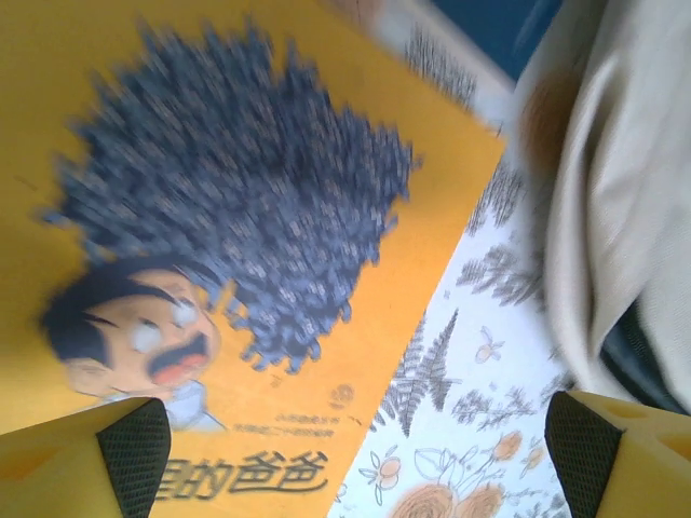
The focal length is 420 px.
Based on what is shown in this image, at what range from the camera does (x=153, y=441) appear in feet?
0.289

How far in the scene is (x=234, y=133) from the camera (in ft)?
0.369

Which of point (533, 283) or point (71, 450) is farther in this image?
point (533, 283)

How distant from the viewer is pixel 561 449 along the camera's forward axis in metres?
0.088

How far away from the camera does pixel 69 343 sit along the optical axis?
0.358 ft

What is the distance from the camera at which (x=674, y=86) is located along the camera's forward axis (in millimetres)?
150

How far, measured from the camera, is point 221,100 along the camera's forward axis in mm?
109

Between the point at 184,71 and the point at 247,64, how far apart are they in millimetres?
16

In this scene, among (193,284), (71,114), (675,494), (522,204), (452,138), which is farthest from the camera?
(522,204)

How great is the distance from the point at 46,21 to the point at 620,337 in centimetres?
21.8

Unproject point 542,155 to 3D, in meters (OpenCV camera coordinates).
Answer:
(0.081, -0.044, 0.176)

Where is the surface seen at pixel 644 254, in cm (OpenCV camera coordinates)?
(11.1, -0.2, 15.6)

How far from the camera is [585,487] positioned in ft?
0.262

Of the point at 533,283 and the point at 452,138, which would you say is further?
the point at 533,283

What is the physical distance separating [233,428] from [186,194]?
0.248 feet

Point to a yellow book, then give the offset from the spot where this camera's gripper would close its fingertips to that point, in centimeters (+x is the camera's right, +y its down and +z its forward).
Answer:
[217,216], offset (-3.8, -4.6, 2.2)

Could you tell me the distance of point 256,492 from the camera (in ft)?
0.475

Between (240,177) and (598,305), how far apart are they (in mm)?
140
